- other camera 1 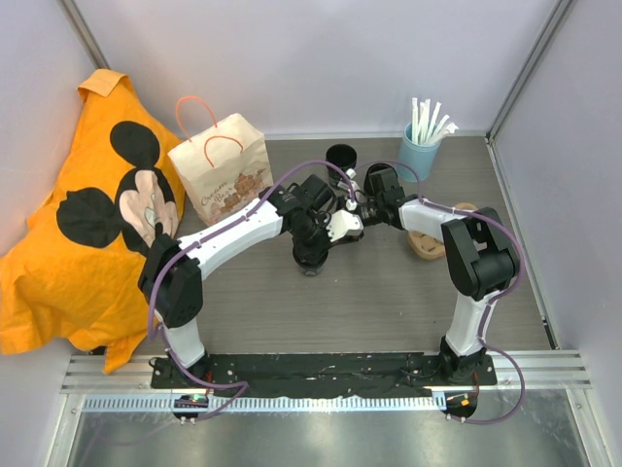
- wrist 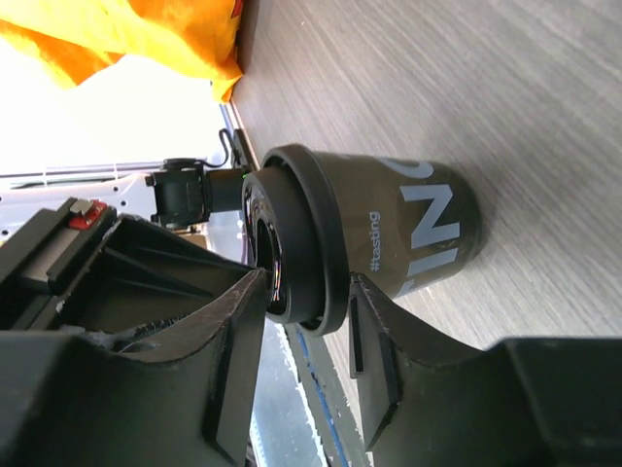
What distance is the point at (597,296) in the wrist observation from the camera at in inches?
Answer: 5.9 inches.
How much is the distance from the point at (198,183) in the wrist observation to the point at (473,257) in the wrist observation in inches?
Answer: 15.4 inches.
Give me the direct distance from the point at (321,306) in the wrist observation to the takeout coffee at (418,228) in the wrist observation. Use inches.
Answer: 2.1 inches.
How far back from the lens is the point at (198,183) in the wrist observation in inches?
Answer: 19.8 inches.
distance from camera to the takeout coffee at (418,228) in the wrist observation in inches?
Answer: 6.5 inches.
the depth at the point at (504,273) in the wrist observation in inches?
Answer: 7.4 inches.
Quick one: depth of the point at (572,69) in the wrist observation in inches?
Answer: 5.8 inches.
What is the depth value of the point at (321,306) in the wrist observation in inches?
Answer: 6.0 inches.
